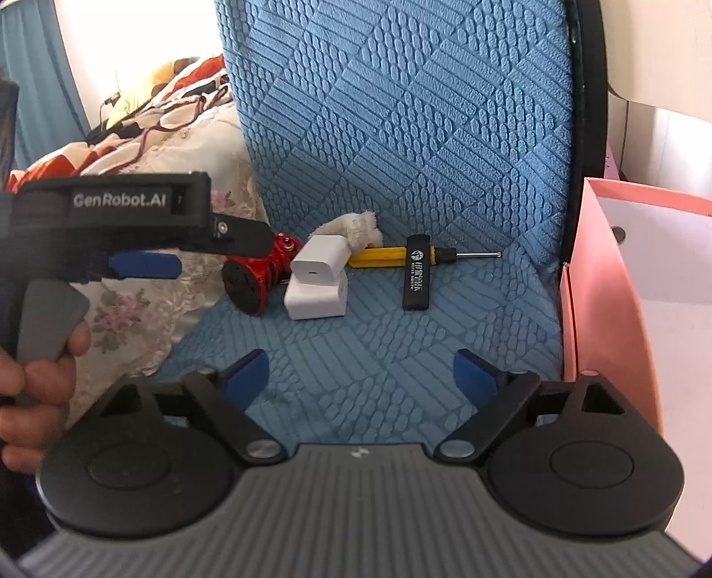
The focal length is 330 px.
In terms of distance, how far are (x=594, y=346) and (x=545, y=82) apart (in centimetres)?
19.2

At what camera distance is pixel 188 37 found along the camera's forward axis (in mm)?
903

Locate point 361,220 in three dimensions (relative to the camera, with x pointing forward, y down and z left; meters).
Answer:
(0.304, -0.059, 0.001)

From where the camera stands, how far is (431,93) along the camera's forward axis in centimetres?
24.0

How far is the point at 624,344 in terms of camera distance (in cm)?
11.4

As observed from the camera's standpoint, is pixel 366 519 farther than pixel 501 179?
No

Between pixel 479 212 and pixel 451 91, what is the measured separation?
113 mm

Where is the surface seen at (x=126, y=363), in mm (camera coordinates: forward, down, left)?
(257, 78, 232)

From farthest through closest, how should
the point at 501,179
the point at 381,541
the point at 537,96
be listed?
1. the point at 501,179
2. the point at 537,96
3. the point at 381,541

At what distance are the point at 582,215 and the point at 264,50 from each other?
32.4 cm

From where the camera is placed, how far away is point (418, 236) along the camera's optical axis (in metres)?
0.31

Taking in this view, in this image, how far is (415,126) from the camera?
265 mm

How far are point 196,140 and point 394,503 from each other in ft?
1.32

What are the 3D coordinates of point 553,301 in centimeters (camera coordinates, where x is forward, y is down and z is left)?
(25.0, 1.5, -16.3)

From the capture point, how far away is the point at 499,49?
0.19 meters

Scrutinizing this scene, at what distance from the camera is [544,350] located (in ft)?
0.71

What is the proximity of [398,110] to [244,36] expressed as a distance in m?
0.19

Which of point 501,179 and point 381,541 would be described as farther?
point 501,179

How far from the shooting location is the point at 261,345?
10.96 inches

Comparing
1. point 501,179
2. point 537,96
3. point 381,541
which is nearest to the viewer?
point 381,541

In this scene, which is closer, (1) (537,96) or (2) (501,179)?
(1) (537,96)

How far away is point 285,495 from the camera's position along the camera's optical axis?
4.5 cm

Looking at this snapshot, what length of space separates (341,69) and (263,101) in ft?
0.32
